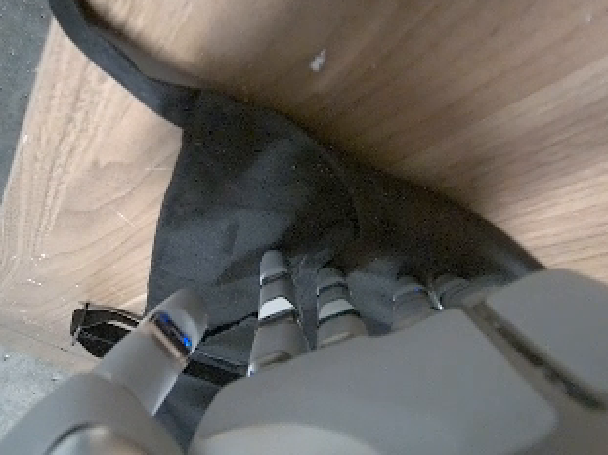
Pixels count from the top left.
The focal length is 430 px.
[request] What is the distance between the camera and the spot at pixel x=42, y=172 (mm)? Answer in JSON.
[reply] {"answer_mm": 208}
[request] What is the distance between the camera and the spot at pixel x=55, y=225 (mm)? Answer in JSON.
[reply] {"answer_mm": 257}
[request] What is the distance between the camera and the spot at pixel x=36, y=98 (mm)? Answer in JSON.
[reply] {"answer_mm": 162}
